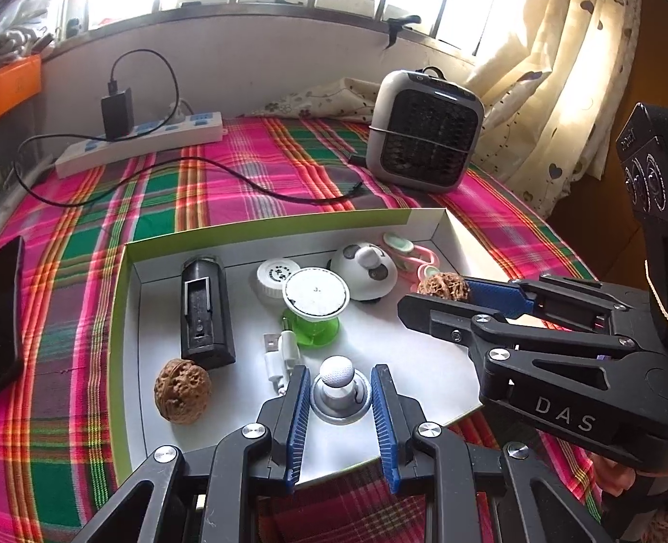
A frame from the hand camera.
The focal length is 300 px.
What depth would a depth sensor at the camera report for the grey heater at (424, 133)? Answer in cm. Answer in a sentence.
In this image, the depth of the grey heater at (424, 133) is roughly 27.5 cm.
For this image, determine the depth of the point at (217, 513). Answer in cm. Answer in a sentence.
Along the camera's viewing axis, the point at (217, 513) is 4.3 cm out.
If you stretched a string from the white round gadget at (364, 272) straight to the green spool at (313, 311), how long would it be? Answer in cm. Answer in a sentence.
The white round gadget at (364, 272) and the green spool at (313, 311) are 5.6 cm apart.
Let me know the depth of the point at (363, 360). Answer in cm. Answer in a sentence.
The z-distance from the camera to the point at (363, 360) is 15.9 cm.
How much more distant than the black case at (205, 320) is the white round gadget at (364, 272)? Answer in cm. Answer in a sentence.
From the camera, the white round gadget at (364, 272) is more distant than the black case at (205, 320) by 4.7 cm.
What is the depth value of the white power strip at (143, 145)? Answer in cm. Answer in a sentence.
In this image, the depth of the white power strip at (143, 145) is roughly 30.2 cm.
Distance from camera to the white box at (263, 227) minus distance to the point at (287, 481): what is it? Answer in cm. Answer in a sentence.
Behind the point at (287, 481), at a greater camera distance, sits the white box at (263, 227), by 12.0 cm.
